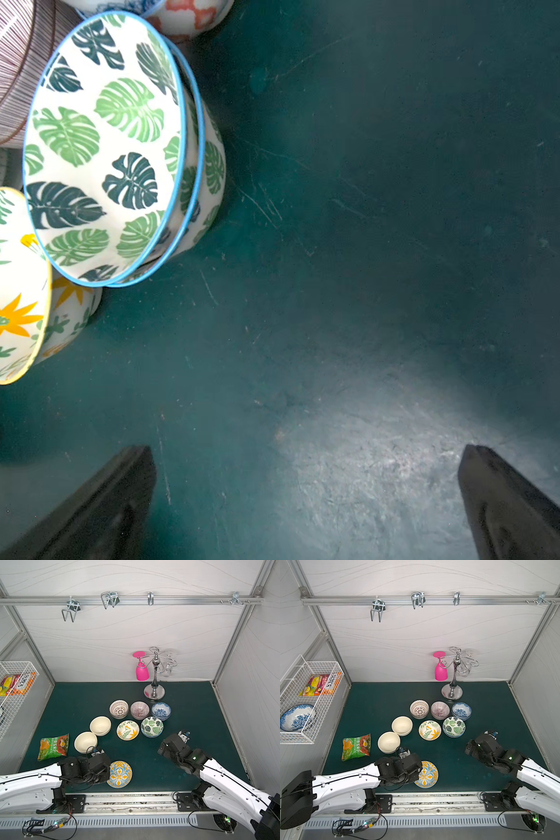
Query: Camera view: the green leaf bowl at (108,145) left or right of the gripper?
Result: Left.
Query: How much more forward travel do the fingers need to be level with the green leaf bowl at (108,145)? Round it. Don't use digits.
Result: Sixteen centimetres.
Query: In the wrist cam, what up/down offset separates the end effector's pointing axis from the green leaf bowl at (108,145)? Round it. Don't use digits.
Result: Seven centimetres up.
